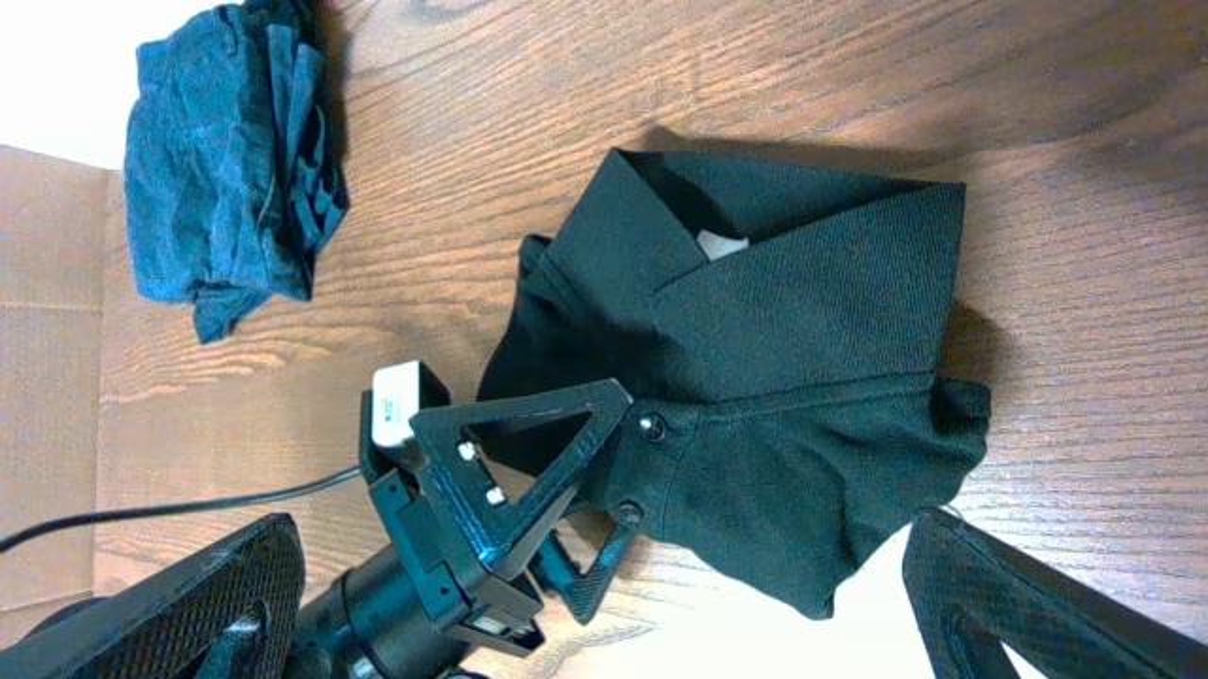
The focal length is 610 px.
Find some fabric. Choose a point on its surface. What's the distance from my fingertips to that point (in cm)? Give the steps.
Where the fingertips would meet: at (597, 561), depth: about 9.5 cm
Fabric: at (799, 434), depth: about 23.8 cm
Ahead = object depth - fingertip depth = 23.8 - 9.5 = 14.3 cm
Right of the fingertips: about 7.8 cm
Down from the fingertips: about 0.3 cm
Distance = sqrt(ahead^2 + right^2 + down^2) = sqrt(14.3^2 + 7.8^2 + 0.3^2) = 16.3 cm
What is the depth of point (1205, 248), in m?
0.196
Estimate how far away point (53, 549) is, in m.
0.802
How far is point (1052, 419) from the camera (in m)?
0.217
